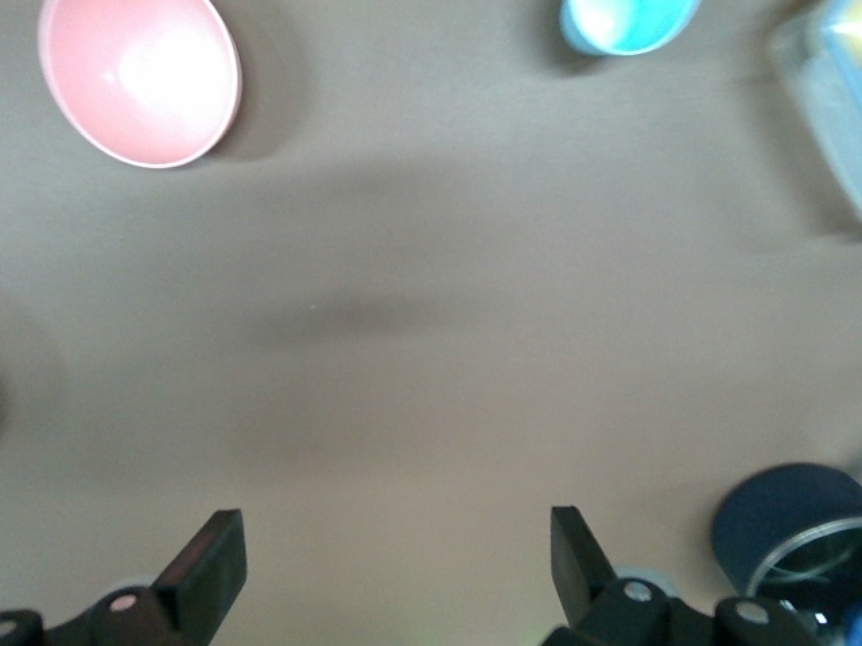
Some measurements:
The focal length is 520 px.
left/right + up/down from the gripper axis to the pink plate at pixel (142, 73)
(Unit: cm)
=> left 21.4; up 22.7
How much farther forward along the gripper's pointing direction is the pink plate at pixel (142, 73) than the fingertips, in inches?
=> 10.5
